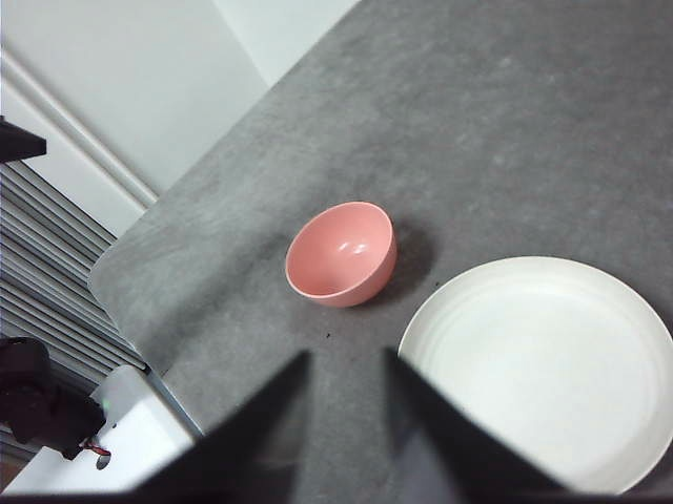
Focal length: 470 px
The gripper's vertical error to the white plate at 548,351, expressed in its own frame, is 0.14 meters down.
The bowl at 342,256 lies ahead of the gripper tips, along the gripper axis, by 0.39 meters.
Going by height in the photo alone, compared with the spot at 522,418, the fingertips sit higher.
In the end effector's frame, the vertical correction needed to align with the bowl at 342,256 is 0.13 meters down.
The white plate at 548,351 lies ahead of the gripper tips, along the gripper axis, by 0.22 meters.
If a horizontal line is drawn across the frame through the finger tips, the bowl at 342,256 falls above it.
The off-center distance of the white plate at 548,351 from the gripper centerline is 0.16 meters right.
